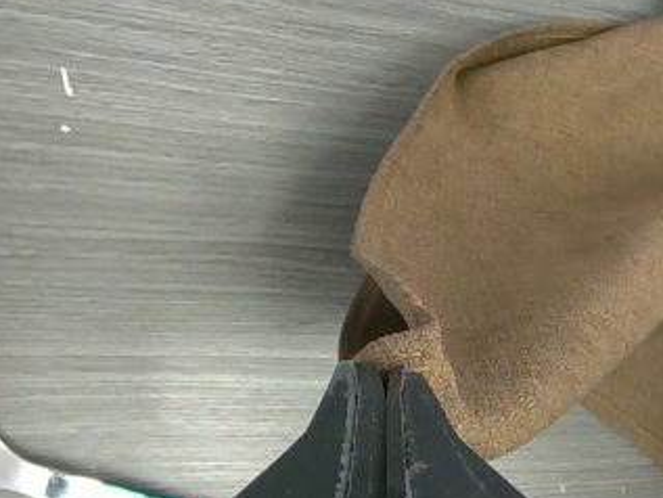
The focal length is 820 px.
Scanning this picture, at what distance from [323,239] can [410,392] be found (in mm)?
224

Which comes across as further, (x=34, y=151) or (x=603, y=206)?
(x=603, y=206)

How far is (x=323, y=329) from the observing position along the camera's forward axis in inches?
13.49

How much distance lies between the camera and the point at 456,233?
1.123 feet

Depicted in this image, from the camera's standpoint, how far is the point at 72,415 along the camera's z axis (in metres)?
0.312

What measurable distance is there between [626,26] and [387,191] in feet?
0.500

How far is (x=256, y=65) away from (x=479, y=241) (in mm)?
117

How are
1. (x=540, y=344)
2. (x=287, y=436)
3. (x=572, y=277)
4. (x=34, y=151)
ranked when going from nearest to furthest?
(x=540, y=344) → (x=572, y=277) → (x=34, y=151) → (x=287, y=436)

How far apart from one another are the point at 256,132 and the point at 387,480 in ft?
0.861

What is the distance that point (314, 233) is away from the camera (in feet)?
1.129

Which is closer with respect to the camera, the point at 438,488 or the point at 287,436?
the point at 438,488

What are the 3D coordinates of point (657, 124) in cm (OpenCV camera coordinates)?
(15.8, -6.0, 38.8)

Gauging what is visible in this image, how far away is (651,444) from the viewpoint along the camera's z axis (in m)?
0.388

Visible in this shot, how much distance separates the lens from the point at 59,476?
0.309 metres

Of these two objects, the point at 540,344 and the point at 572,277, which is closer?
the point at 540,344

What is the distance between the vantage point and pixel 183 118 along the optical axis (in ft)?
1.085

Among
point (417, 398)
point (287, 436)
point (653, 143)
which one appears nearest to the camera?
point (417, 398)

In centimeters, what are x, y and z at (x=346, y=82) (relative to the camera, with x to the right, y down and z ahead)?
(0.7, -7.0, 35.2)

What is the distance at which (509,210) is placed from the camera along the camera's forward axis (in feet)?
1.175

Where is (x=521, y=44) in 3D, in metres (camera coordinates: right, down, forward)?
(0.086, -0.092, 0.367)

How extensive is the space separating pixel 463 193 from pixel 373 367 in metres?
0.222

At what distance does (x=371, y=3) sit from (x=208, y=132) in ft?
0.302

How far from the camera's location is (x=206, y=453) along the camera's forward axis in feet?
1.070
